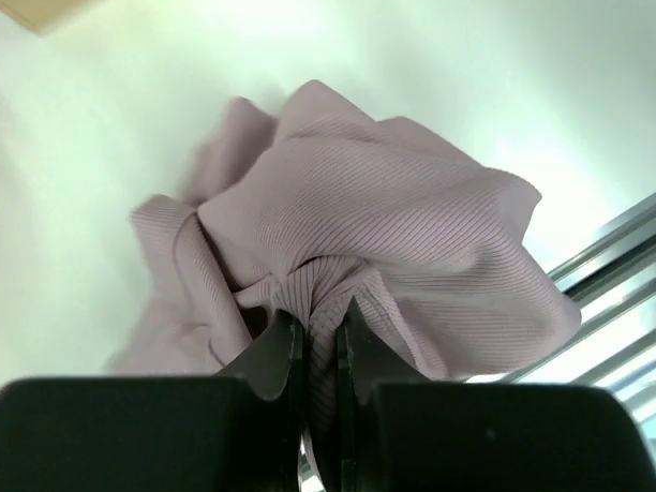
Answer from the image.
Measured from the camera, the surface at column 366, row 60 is 27.6 centimeters away.
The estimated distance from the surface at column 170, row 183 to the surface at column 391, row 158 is 18.5 centimeters.
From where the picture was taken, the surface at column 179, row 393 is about 3.7 centimeters away.
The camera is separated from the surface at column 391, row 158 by 14.4 centimeters.
